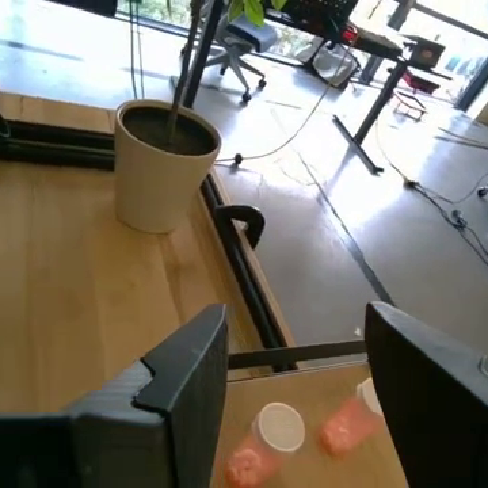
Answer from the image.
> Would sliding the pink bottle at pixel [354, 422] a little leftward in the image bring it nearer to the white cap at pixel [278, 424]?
yes
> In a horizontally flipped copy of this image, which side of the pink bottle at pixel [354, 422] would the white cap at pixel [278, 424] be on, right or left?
right
